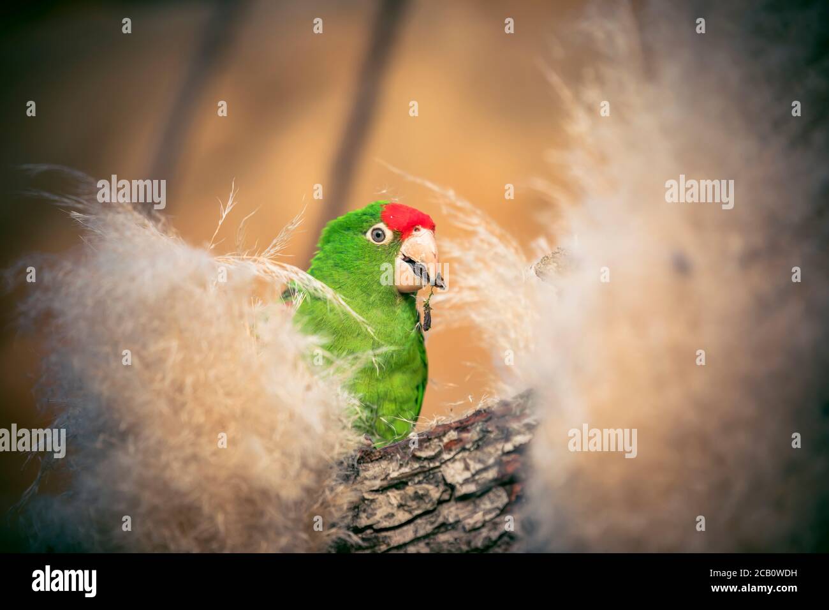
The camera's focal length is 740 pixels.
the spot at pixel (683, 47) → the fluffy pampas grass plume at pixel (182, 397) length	30.1 cm
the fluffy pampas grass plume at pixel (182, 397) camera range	36.0 cm
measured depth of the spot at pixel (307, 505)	38.0 cm
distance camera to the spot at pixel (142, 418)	35.8 cm
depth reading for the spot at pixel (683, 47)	36.3 cm
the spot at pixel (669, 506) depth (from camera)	34.4 cm
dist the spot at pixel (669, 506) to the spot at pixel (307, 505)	17.8 cm
